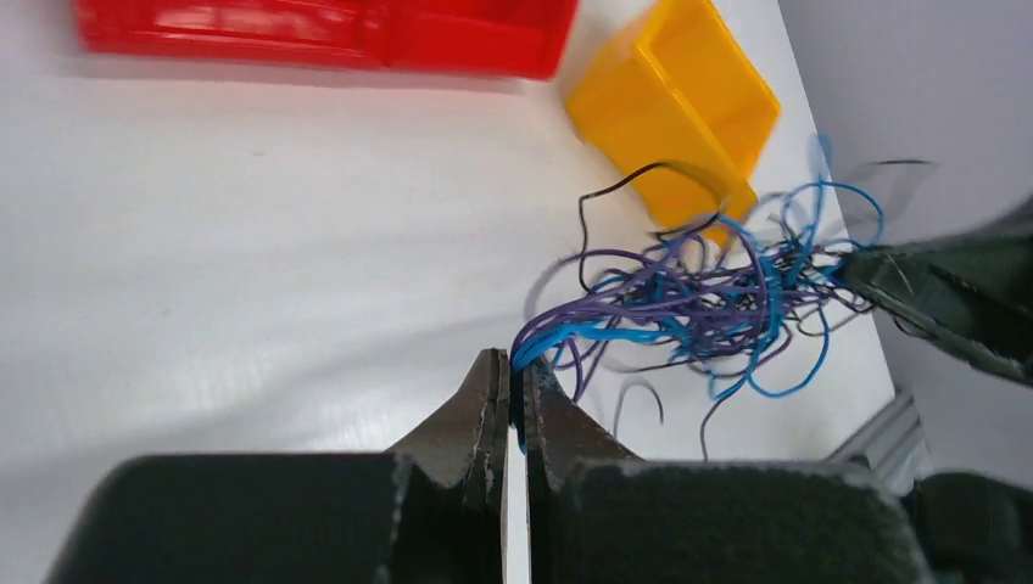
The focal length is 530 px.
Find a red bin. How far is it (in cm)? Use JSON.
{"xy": [485, 37], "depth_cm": 28.6}
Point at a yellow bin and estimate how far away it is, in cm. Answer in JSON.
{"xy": [673, 100], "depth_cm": 32.9}
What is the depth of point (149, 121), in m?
0.217
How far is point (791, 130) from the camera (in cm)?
59.3
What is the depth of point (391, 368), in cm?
25.7
